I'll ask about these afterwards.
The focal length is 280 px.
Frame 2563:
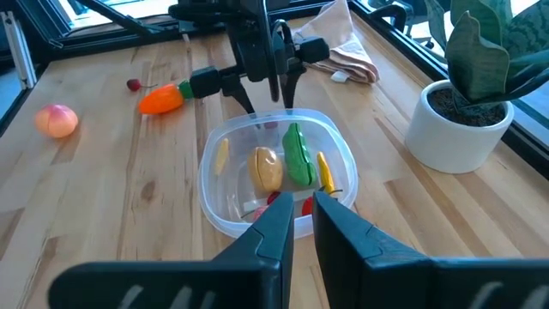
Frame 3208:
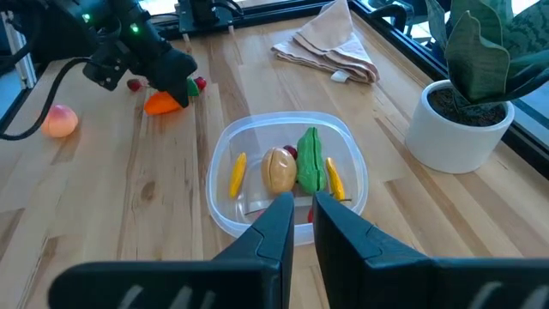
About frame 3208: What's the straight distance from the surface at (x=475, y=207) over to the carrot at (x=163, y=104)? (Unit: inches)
18.7 in
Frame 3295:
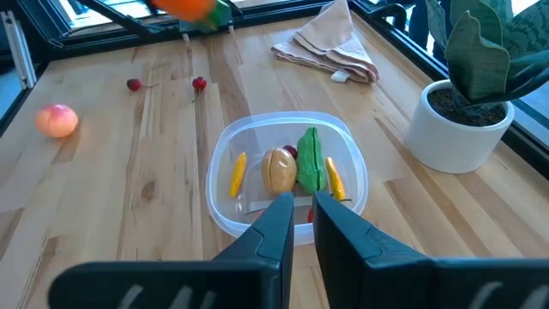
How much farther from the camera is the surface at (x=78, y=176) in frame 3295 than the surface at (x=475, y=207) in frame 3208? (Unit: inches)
2.8 in
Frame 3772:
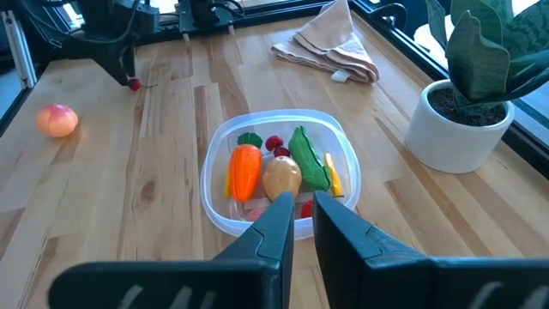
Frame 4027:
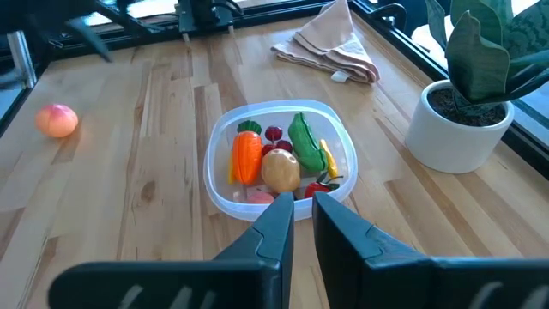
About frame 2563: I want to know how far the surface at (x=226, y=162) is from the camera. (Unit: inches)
14.9 in
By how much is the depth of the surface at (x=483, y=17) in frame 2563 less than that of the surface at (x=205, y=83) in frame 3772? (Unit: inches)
12.6 in
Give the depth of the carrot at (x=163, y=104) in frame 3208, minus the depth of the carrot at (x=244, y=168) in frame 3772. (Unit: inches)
4.8 in
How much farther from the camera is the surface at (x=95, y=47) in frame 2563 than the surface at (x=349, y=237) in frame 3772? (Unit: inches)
23.4 in
